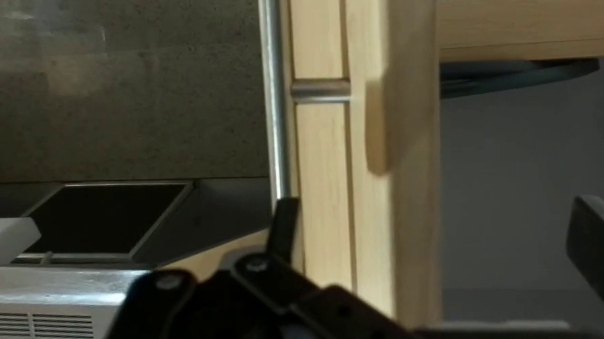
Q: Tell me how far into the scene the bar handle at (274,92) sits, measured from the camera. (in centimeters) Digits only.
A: 18
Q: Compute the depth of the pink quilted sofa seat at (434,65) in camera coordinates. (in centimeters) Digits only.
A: pink quilted sofa seat not visible
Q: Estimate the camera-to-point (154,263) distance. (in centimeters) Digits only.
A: 71
